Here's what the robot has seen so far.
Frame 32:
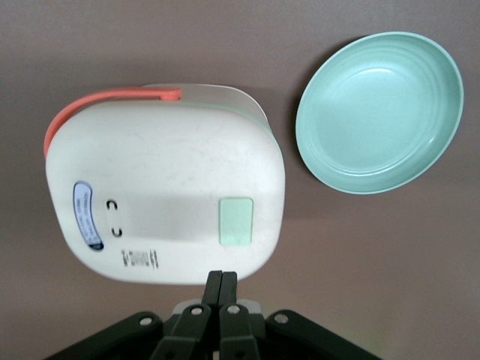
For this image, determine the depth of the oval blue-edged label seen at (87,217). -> 8.7 inches
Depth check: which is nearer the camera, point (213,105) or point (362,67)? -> point (213,105)
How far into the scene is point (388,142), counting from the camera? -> 15.0 inches
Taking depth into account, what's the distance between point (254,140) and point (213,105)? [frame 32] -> 1.7 inches
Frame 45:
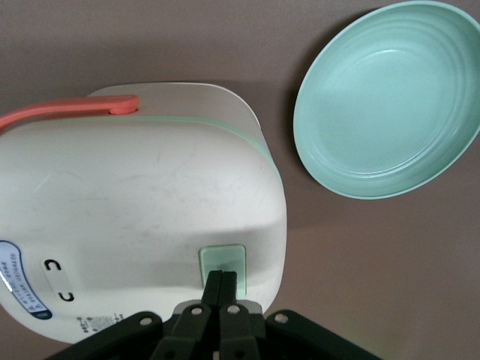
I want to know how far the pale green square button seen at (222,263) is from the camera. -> 6.3 inches
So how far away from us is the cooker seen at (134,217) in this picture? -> 5.7 inches
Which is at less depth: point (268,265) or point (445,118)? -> point (268,265)
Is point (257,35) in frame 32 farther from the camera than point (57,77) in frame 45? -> yes
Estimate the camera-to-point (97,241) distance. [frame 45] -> 5.9 inches
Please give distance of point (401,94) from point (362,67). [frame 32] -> 2.5 inches
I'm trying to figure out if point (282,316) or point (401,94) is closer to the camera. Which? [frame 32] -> point (282,316)
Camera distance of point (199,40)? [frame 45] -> 10.7 inches
